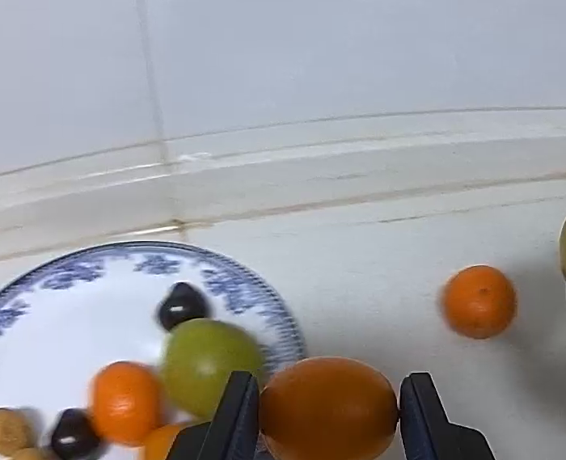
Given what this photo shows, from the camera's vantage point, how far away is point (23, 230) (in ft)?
1.099

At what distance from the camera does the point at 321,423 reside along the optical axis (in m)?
0.106

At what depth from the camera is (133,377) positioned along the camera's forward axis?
20.8cm

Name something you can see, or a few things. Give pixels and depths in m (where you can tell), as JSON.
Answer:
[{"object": "oval orange citrus fruit", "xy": [330, 416], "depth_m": 0.106}, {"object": "green round fruit", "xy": [209, 374], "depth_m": 0.206}, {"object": "small orange mandarin", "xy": [124, 403], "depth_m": 0.200}, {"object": "dark plum-like fruit", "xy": [183, 307]}, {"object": "round blue-and-white patterned plate", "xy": [27, 300], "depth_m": 0.289}]

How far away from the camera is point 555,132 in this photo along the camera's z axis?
369 mm

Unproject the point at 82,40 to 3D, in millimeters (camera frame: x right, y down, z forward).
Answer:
(-128, -119, 279)

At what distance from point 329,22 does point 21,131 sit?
0.219m

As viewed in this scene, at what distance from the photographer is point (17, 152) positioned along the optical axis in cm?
31.4

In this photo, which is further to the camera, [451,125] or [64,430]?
[451,125]

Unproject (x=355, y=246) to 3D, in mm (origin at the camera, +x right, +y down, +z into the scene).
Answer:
(49, 11, 332)

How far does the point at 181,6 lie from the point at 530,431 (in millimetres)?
309

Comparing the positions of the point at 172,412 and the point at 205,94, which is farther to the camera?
the point at 205,94

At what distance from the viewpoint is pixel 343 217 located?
14.05 inches

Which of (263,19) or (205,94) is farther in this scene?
(205,94)

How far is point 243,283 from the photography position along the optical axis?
0.289 meters

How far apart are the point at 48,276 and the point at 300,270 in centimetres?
16.7

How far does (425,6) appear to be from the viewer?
302mm

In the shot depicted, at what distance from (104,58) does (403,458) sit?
285 mm
